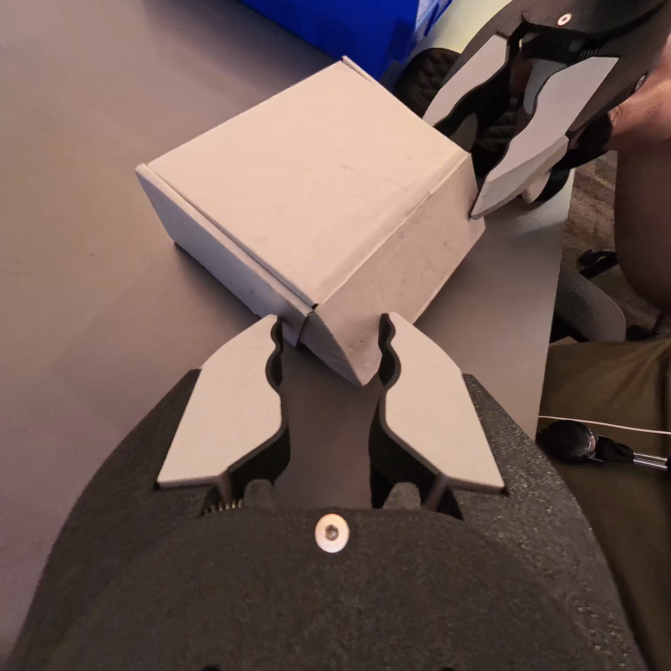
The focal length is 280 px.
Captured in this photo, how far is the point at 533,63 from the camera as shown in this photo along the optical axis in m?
0.189

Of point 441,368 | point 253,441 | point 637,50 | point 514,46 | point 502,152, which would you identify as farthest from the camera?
point 502,152

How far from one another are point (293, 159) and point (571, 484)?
28.5 centimetres

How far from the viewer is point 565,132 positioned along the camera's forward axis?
15.2 cm

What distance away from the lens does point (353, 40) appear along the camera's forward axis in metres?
0.244

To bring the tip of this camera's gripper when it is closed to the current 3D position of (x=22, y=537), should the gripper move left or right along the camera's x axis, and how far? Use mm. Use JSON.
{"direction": "left", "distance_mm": 132}

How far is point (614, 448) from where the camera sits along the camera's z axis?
0.198m

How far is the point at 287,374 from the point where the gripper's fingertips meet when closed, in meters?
0.047

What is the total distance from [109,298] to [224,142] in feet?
0.345

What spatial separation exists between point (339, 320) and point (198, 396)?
0.219ft

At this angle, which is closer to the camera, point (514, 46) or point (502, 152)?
point (514, 46)

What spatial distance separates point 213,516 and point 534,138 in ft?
0.739

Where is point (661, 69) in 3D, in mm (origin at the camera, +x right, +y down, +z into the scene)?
(198, -162, 171)

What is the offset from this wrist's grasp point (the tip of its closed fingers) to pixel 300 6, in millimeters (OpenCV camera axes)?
(-29, -274, 97)

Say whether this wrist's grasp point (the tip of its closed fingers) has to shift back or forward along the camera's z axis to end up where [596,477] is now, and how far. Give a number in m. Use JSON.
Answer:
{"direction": "forward", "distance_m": 0.058}

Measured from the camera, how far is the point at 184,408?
7.7 cm

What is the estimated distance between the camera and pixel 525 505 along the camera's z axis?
0.058m

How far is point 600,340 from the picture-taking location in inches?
15.22

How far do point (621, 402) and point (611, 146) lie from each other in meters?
0.195

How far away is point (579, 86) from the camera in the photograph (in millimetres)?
151

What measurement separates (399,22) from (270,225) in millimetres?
231

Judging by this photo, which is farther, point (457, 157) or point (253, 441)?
point (457, 157)

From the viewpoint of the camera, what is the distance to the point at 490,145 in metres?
0.246

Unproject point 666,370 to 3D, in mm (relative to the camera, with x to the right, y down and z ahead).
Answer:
(263, 28, 224)

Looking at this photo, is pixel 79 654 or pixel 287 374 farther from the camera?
pixel 287 374

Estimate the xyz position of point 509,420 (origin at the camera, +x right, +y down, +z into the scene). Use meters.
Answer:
(0.047, 0.023, 0.076)

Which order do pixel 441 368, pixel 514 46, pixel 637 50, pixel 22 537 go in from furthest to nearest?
pixel 514 46 > pixel 637 50 > pixel 22 537 > pixel 441 368
